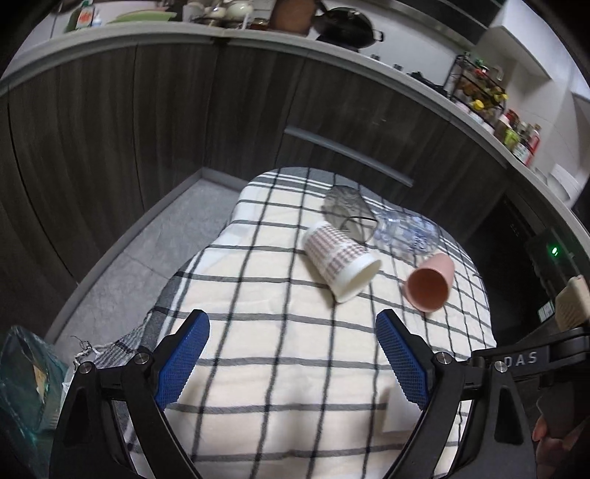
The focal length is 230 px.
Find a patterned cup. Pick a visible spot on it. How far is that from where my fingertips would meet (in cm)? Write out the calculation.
Where the fingertips would meet: at (292, 309), depth ≈ 13.1 cm
Patterned cup: at (345, 263), depth ≈ 24.9 cm
Forward = object depth - fingertip depth = 24.9 - 13.1 = 11.8 cm
Right of the fingertips ≈ 5.9 cm
Down from the fingertips ≈ -2.0 cm
Distance = sqrt(forward^2 + right^2 + down^2) = sqrt(11.8^2 + 5.9^2 + (-2.0)^2) = 13.3 cm
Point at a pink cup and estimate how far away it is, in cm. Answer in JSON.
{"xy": [427, 288], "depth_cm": 31.2}
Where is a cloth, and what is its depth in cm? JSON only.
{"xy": [285, 393], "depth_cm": 19.0}
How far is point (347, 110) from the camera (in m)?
0.729
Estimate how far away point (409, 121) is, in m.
0.675
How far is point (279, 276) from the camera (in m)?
0.285
